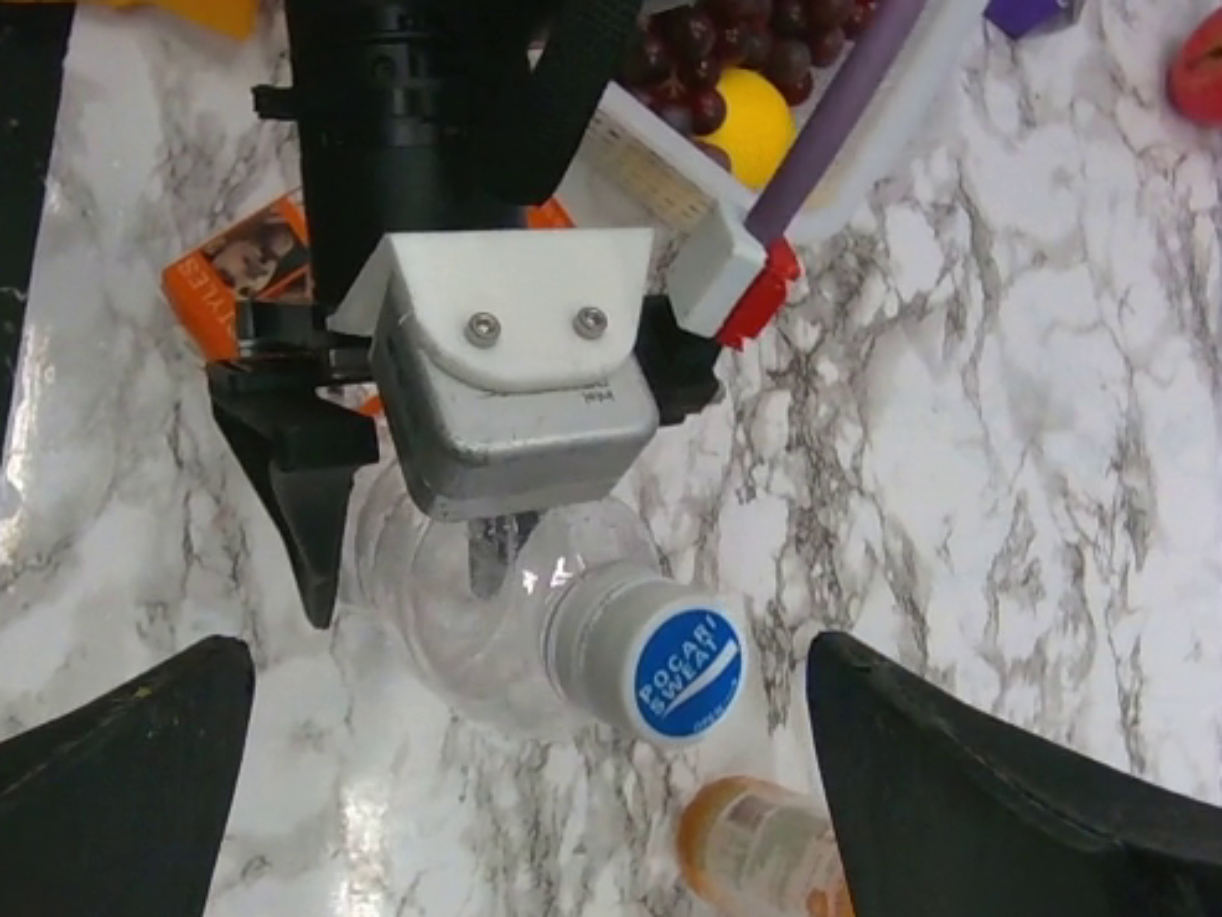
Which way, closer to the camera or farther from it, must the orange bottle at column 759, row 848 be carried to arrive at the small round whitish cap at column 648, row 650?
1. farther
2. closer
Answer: 2. closer
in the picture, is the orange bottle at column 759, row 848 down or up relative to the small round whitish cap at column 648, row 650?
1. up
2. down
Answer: 2. down
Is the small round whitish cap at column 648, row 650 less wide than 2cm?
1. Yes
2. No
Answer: 2. No
